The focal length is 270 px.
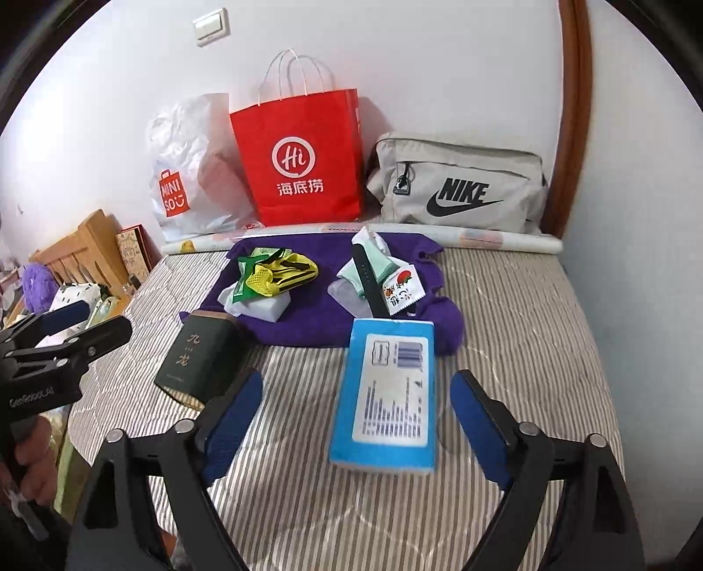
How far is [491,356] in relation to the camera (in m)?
0.313

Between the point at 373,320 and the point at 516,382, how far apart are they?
0.197 metres

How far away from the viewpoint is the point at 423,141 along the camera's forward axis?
0.418 metres

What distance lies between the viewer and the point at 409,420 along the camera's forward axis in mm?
213

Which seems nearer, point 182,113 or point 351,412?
point 351,412

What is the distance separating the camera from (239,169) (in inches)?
20.21

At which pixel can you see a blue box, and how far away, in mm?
(391, 391), 234 mm

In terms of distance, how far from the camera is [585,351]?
29.4 cm

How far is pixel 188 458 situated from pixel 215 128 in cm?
57.2

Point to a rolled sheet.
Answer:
(492, 240)

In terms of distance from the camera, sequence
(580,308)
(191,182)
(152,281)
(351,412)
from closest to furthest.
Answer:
(351,412) < (580,308) < (191,182) < (152,281)

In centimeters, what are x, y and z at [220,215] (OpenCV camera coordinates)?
(-29.0, -17.8, 50.3)

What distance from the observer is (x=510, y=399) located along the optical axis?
0.269 m

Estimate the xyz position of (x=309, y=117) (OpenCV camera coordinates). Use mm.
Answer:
(-83, -317, 391)

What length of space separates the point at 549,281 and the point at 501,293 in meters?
0.119

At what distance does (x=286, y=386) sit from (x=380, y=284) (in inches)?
7.58

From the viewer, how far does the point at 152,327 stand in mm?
393

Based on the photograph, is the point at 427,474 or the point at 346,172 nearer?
the point at 427,474

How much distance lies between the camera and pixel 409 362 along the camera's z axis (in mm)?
254
